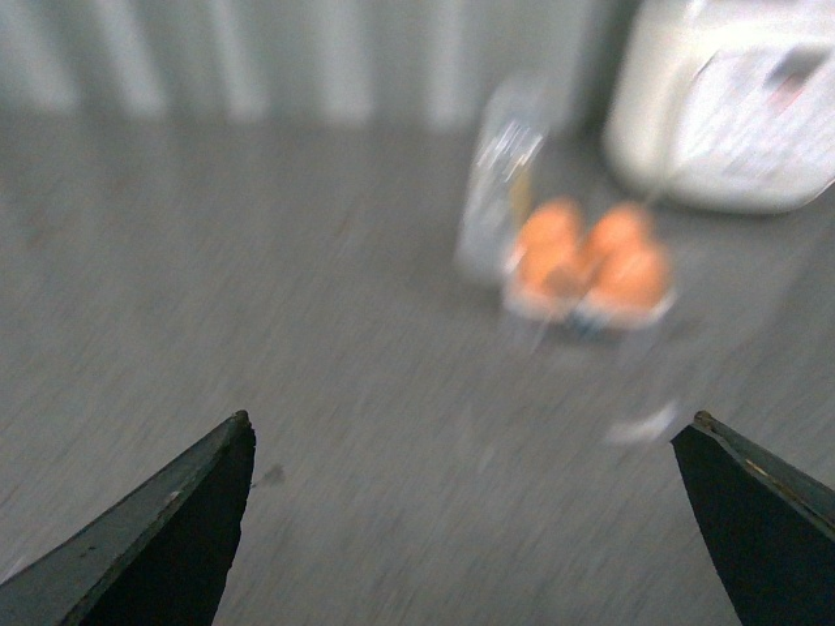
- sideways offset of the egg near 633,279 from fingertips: Right: 114 millimetres
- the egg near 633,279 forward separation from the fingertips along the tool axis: 188 millimetres
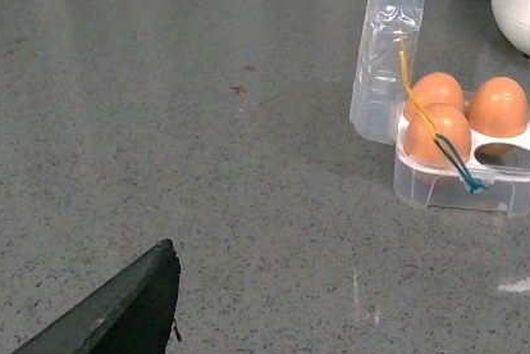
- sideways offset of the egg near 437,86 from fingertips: Right: 57 millimetres
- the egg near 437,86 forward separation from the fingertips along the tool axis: 247 millimetres
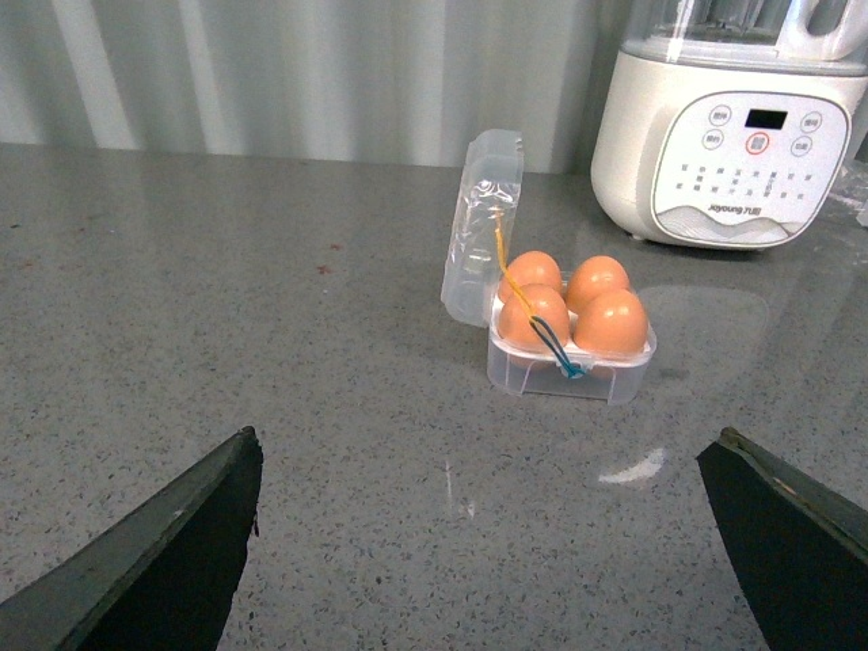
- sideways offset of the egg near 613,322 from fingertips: Right: 94 millimetres
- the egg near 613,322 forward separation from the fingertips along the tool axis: 192 millimetres
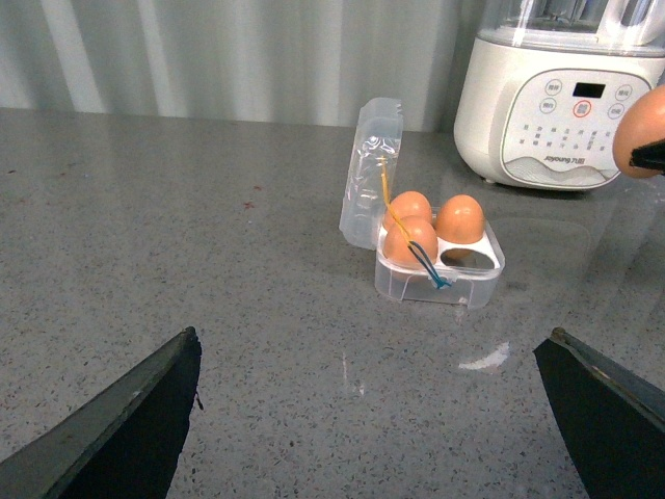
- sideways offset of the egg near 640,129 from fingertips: Right: 181 millimetres
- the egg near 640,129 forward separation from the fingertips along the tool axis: 179 millimetres
